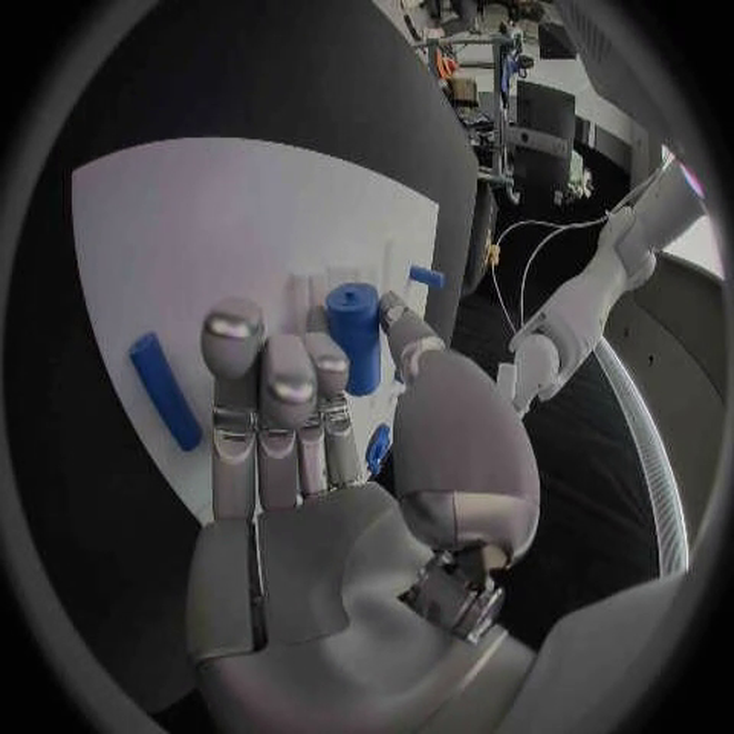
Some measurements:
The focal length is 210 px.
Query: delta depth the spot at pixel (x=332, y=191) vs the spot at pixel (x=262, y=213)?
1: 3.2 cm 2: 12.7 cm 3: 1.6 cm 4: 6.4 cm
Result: 1
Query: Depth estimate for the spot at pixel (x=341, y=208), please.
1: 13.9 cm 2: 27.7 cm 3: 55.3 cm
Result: 1
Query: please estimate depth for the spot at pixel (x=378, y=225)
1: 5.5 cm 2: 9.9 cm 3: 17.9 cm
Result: 3
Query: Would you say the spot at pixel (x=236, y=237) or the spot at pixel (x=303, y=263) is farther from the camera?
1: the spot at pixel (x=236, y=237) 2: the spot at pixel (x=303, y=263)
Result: 2
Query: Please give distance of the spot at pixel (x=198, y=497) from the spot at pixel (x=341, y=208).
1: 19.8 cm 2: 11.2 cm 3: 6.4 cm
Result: 1
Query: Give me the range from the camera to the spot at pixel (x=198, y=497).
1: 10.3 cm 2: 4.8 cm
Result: 1
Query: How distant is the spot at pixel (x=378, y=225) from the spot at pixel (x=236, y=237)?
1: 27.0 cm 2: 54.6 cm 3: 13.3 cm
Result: 3
